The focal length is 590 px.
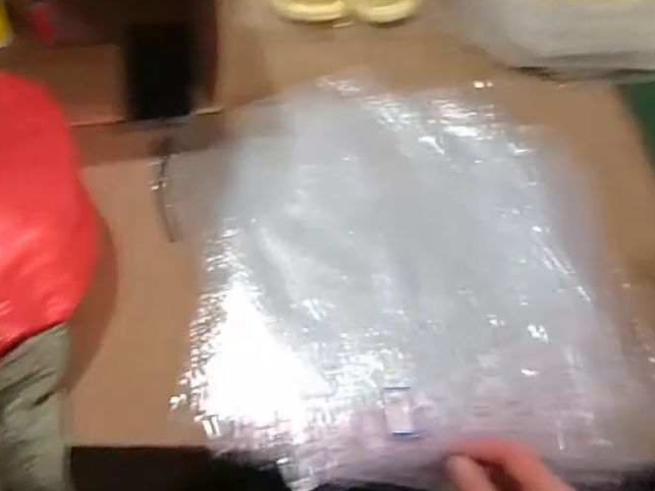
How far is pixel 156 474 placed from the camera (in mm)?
578

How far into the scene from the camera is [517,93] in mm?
764

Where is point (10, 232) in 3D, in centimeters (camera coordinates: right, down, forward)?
(-26.3, -1.1, 46.2)

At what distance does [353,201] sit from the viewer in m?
0.625

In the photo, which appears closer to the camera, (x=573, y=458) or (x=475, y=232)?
(x=573, y=458)

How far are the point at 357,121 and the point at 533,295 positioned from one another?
10.56 inches

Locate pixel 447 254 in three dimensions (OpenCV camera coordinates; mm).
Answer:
(115, 8, 593)

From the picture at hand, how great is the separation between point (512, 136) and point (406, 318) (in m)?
0.281

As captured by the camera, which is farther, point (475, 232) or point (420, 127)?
point (420, 127)

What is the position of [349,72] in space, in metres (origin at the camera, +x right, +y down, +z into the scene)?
(0.029, -0.236, 0.789)

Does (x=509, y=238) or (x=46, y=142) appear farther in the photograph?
(x=509, y=238)

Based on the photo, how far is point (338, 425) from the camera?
486mm

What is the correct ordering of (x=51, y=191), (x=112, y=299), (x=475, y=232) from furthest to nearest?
(x=475, y=232) > (x=112, y=299) > (x=51, y=191)

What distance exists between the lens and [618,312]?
58.0 centimetres

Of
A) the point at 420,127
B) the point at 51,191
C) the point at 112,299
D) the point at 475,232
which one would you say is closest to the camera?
the point at 51,191

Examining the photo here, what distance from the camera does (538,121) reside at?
2.360ft

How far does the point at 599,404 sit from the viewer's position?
526 mm

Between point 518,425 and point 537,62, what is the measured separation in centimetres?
64.8

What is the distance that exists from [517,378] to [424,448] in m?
0.103

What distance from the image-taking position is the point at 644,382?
1.774 ft

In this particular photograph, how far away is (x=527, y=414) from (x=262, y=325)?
228mm

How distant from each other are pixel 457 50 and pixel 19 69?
592 millimetres

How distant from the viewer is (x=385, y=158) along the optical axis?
65.9 centimetres
